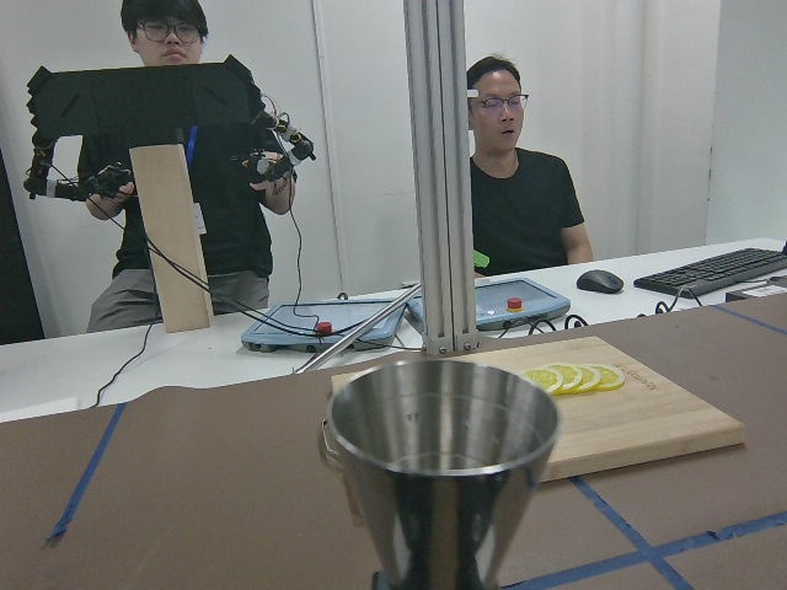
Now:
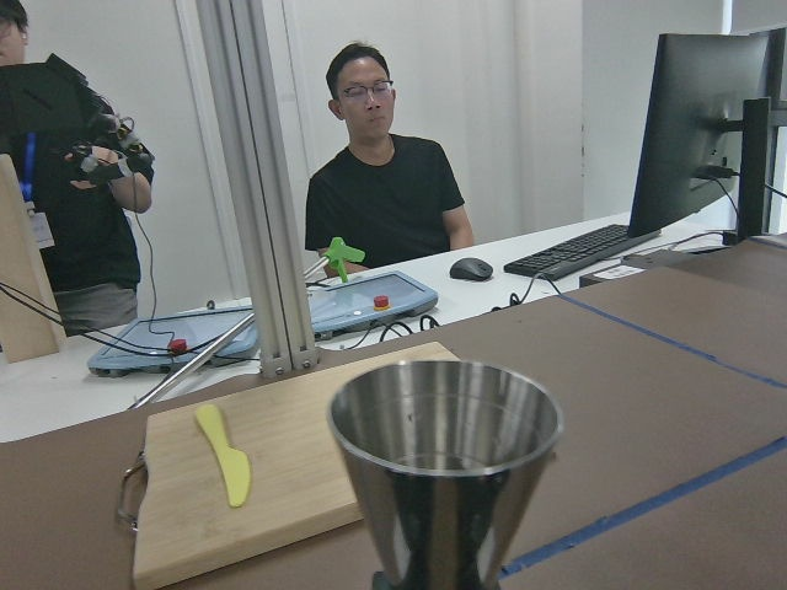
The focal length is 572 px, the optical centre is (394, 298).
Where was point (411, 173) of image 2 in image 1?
[535, 186]
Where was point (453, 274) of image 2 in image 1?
[581, 285]
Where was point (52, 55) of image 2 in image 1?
[229, 57]
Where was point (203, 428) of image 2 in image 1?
hidden
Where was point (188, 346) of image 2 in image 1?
[333, 329]
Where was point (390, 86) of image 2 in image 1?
[523, 100]
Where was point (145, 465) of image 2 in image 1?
hidden
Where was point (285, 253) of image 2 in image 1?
[460, 240]
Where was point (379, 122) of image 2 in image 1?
[508, 135]
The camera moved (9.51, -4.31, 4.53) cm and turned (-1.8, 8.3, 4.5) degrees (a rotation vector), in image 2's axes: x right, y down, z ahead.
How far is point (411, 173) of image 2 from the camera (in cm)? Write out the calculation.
Match in image 1: (535, 186)
Lens distortion: small
With the camera's turn undone = (535, 186) rotated by (1.8, -8.3, -4.5) degrees = (441, 163)
Disparity in x = 441 − 411 = 30 px
Pixels from centre = 441 − 394 = 47 px
Depth = (focal length × move right − pixels from centre × move ahead) ÷ disparity = (572 × 9.51 − 47 × 4.53) ÷ 30 = (5439.72 − 212.91) ÷ 30 = 5226.81 ÷ 30 = 174.2 cm
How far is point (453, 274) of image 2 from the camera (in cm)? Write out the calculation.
Match in image 1: (581, 285)
Lens distortion: small
With the camera's turn undone = (581, 285) rotated by (1.8, -8.3, -4.5) degrees = (491, 257)
Disparity in x = 491 − 453 = 38 px
Pixels from centre = 491 − 394 = 97 px
Depth = (focal length × move right − pixels from centre × move ahead) ÷ disparity = (572 × 9.51 − 97 × 4.53) ÷ 38 = (5439.72 − 439.41) ÷ 38 = 5000.31 ÷ 38 = 131.6 cm
